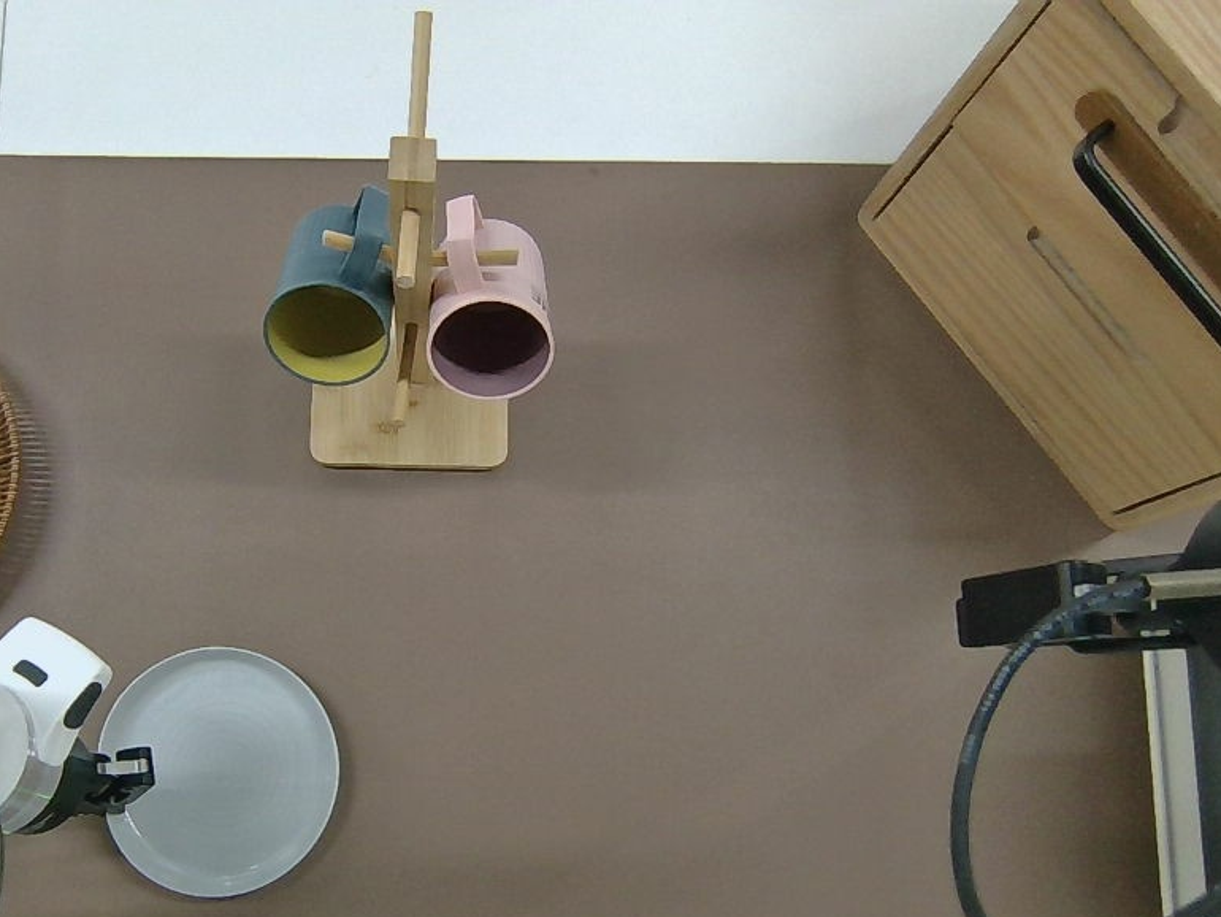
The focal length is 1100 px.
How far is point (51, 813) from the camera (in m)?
0.681
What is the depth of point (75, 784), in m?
0.694
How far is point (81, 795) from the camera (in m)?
0.704
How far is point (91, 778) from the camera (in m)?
0.712
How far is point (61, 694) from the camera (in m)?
0.646
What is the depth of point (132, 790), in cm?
76.9
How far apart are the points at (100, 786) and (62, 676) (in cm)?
11.8
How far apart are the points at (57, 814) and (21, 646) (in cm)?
11.1
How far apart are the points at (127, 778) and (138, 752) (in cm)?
1.9
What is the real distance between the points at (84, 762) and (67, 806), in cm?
3.0
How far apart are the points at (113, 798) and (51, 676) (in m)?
0.179
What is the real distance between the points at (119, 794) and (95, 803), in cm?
3.3
